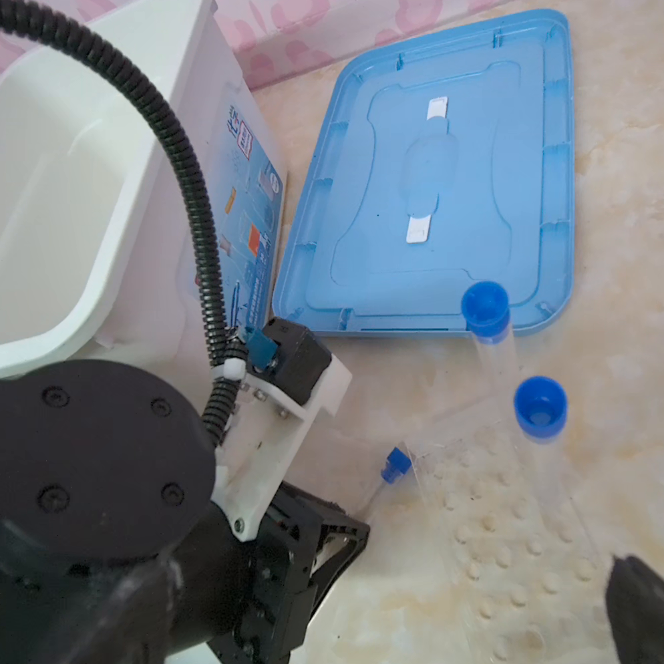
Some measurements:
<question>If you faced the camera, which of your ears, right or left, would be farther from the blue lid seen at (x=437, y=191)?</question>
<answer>Right</answer>
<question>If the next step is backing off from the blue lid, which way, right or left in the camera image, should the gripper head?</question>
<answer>Left</answer>
